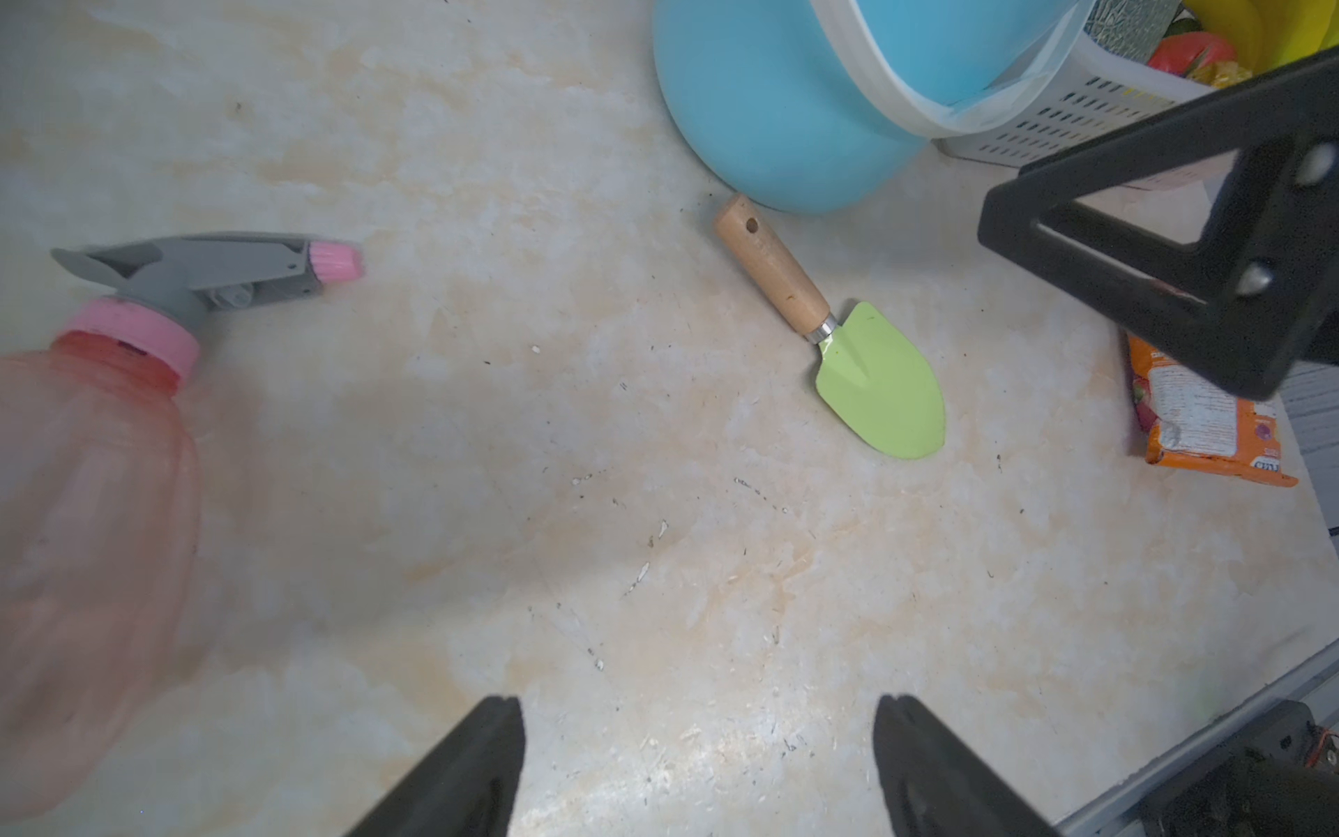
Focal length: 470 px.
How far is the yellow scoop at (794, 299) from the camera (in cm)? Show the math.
True span ≈ 18.8 cm
Edges: (715, 220), (941, 446)
Apparent span = √((941 − 715)² + (446 − 220)²) = 320 px
Depth = focal length × true span ÷ apparent span = 470 × 18.8 ÷ 320 = 27.6 cm
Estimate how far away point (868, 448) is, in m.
0.280
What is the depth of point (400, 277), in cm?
21.2
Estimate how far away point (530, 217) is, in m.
0.237
